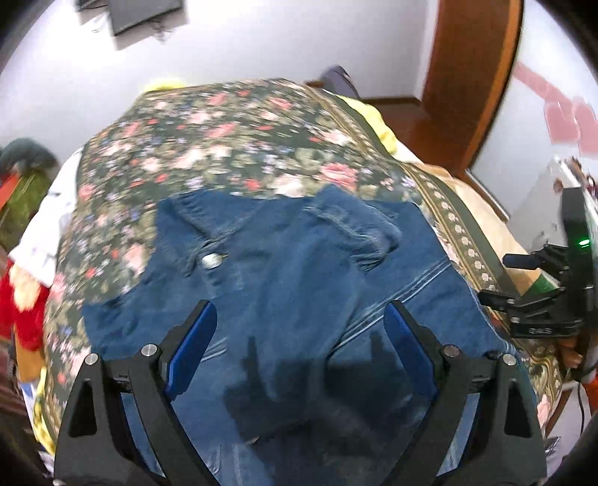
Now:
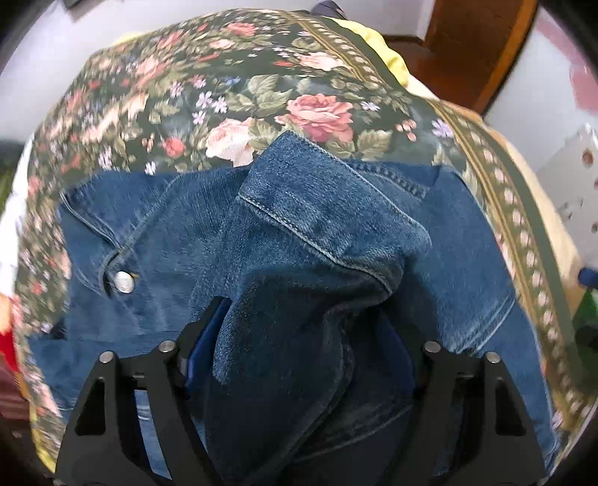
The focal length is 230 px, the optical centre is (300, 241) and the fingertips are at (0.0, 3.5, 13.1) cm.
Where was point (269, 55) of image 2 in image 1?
[304, 132]
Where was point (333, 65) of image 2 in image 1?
[345, 141]
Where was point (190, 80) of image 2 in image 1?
[258, 143]
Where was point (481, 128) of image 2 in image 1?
[437, 178]
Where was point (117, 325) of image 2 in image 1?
[189, 296]
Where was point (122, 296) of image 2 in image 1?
[206, 270]
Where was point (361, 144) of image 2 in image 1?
[360, 192]
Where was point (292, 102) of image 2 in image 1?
[323, 167]
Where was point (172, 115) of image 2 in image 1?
[250, 165]
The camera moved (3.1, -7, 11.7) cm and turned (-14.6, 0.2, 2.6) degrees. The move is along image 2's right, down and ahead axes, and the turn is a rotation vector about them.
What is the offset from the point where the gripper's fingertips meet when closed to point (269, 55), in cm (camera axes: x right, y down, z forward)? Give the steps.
Match in image 1: (304, 132)
Lens distortion: too large to triangulate
Estimated depth ≈ 19.7 cm
Right of the camera ≈ -3.5 cm
Down from the camera ≈ -21.1 cm
From the fingertips = (right, down, depth) − fingertips = (-3.5, -21.1, 19.7) − (0.0, 3.5, 13.1) = (-3.5, -24.6, 6.6) cm
If I closed now, would that point be between the fingertips? no
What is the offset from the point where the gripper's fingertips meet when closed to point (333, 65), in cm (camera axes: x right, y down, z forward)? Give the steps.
Match in image 1: (345, 141)
Lens distortion: too large to triangulate
Estimated depth ≈ 21.2 cm
Right of the camera ≈ 4.0 cm
Down from the camera ≈ -20.8 cm
From the fingertips = (right, down, depth) − fingertips = (4.0, -20.8, 21.2) − (0.0, 3.5, 13.1) = (4.0, -24.3, 8.1) cm
If I closed now, would that point be between the fingertips? no
